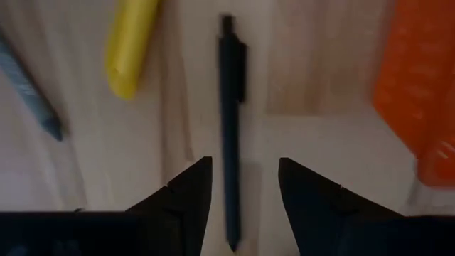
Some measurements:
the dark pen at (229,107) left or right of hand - left
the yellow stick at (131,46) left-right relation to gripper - left
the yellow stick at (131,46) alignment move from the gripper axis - 5.6 centimeters left / 5.5 centimeters up
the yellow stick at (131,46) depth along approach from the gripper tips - 1.7 centimeters
